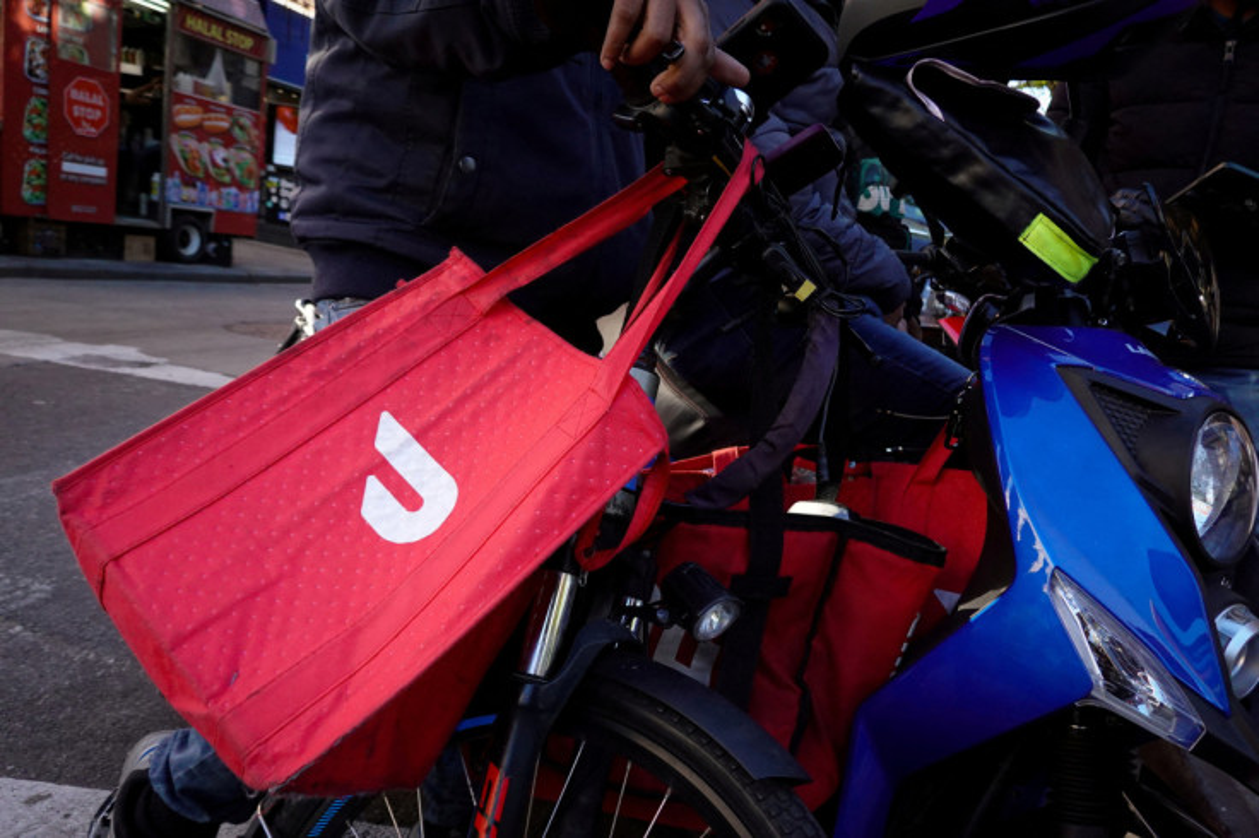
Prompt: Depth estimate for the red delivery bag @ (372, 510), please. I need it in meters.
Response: The depth is 1.109 meters.

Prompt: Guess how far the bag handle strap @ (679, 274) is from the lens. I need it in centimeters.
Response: I'd estimate 114.2 centimeters.

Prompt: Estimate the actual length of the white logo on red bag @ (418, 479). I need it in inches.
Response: About 4.4 inches.

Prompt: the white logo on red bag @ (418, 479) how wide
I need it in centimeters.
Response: My estimate is 7.9 centimeters.

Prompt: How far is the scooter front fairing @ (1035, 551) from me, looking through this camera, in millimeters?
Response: 1156 millimeters.

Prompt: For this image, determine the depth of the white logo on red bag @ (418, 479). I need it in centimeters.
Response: 112.3 centimeters.

